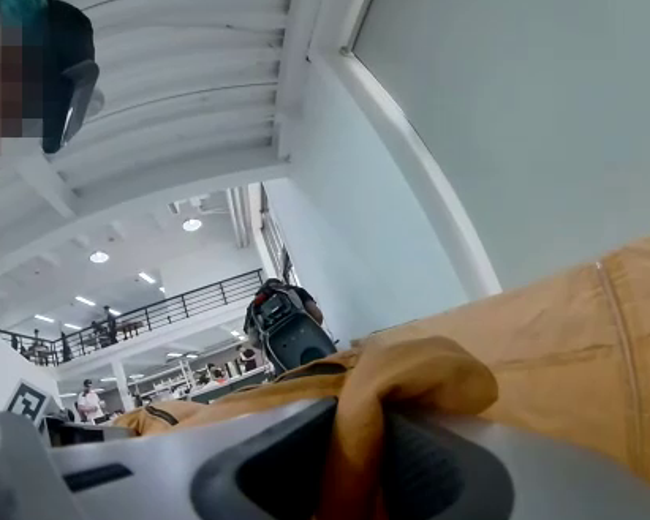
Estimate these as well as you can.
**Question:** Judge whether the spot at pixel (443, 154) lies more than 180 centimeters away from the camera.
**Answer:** No.

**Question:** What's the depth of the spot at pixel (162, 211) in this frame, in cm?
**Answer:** 571.6 centimeters.

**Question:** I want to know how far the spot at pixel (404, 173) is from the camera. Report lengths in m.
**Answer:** Somewhere near 0.910 meters.

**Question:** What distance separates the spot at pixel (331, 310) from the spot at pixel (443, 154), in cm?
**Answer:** Somewhere around 166.7 centimeters.

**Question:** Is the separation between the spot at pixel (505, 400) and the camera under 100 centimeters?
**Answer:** Yes.

